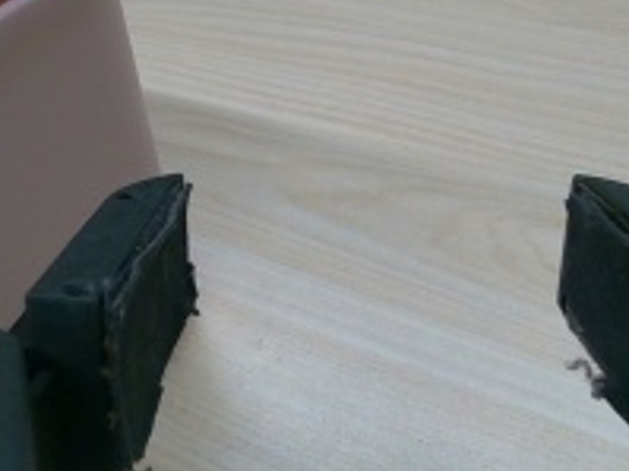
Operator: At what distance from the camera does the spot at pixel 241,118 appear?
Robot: approximately 12in
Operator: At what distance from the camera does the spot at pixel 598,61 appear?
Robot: approximately 13in
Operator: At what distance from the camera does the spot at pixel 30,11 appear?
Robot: approximately 5in
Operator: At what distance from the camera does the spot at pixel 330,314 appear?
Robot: approximately 9in
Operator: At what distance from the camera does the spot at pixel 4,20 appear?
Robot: approximately 5in
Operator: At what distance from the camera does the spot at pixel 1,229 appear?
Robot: approximately 5in
